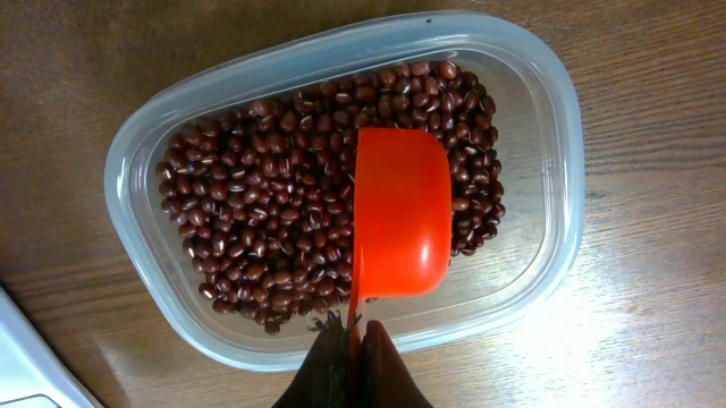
Which object, the point at x=650, y=49 or the point at x=39, y=252, has more distance to the camera? -> the point at x=39, y=252
Estimate the true distance between the point at x=650, y=49 and the point at x=39, y=252. -> 350 millimetres
How far is the point at x=607, y=249 from me, looking through this camera? -> 216 millimetres
Checking: how far is the point at x=562, y=260 from my camera right now? -> 133 millimetres
